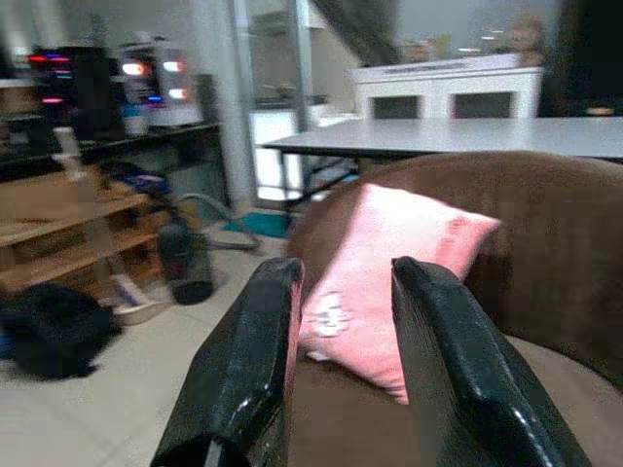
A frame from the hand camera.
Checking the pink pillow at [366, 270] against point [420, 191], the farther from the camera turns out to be point [420, 191].
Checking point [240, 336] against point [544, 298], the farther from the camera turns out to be point [544, 298].
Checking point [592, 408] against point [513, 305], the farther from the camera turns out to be point [513, 305].
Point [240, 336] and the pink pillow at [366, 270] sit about sixty-seven centimetres from each other.
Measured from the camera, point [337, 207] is eighty-nine centimetres away.
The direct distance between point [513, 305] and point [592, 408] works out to twenty-two centimetres.
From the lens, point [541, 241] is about seventy-nine centimetres away.
